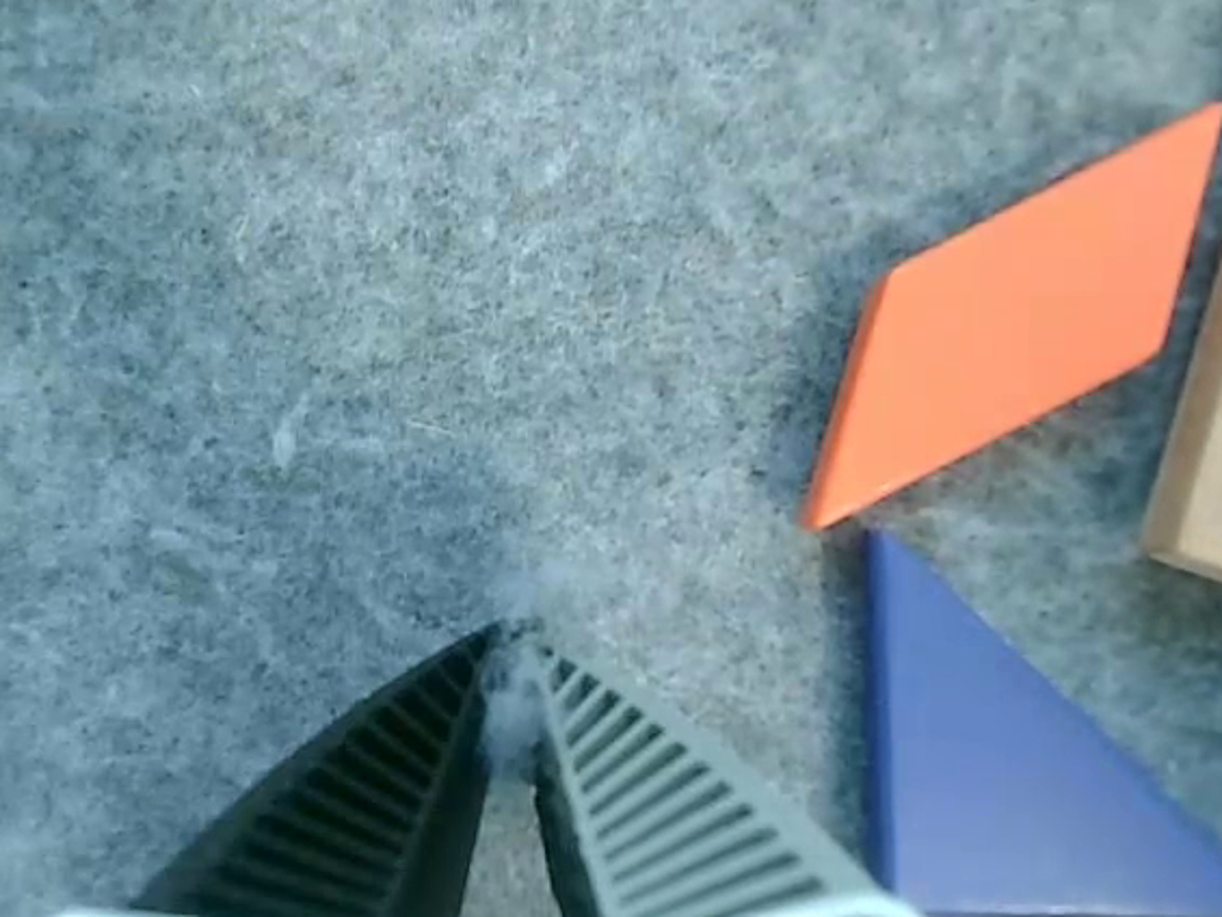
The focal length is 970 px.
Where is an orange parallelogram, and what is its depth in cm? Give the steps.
Pixel: (1047, 299)
Endpoints: (969, 227), (1060, 402)
Span in the image = sqrt((1060 - 969)^2 + (402 - 227)^2) = 197 px
Physical span: about 2.4 cm
Distance from the camera = focal length * physical span / span in the image = 970 * 2.4 / 197 = 11.8 cm
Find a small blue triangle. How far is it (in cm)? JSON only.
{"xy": [1008, 807], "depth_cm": 11.7}
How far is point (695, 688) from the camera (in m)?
0.13
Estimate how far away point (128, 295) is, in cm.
13.9
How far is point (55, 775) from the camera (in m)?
0.14
